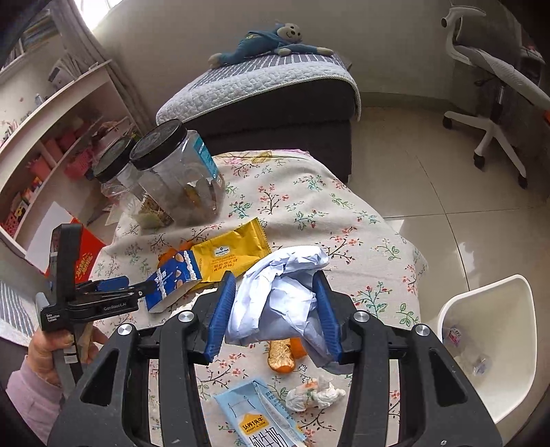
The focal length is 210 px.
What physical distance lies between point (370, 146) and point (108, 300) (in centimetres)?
90.0

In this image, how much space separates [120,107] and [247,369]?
1411mm

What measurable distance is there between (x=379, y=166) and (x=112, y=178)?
76.9cm

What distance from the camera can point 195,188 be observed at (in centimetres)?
29.0

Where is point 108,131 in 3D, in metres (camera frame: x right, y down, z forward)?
(-0.904, -0.504, 0.804)

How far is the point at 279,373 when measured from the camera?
7.45 inches

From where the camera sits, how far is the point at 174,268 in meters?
0.253

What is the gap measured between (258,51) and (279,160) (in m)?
0.551

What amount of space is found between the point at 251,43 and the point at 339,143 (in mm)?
493

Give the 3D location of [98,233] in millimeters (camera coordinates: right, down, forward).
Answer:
(-968, 51, 867)

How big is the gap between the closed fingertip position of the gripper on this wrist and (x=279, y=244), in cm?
15.8

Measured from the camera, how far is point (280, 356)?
196mm

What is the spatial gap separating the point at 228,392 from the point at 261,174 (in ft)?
1.043

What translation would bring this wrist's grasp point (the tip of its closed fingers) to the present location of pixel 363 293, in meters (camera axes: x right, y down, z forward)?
(0.100, 0.042, 0.091)

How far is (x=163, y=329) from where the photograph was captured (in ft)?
0.207

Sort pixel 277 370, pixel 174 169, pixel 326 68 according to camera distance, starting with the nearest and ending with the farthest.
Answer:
1. pixel 277 370
2. pixel 174 169
3. pixel 326 68

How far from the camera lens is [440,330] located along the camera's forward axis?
0.162 metres

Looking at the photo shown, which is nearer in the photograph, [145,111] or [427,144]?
[427,144]

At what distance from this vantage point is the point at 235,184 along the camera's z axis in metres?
0.371

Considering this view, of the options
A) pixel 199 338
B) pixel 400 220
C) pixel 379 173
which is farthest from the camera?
pixel 379 173

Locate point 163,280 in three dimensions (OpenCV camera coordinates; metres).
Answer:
(-0.151, 0.075, 0.251)

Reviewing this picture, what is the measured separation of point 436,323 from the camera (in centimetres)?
18.0

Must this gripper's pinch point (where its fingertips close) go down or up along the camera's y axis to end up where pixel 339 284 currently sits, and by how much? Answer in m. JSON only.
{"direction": "down", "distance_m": 0.033}

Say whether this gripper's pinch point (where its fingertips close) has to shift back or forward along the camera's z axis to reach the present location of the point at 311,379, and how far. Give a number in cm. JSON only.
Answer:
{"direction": "forward", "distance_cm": 3.8}

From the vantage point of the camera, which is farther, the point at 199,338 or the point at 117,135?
the point at 117,135

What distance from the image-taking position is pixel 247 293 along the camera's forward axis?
0.321 ft

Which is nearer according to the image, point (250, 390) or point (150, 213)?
point (250, 390)
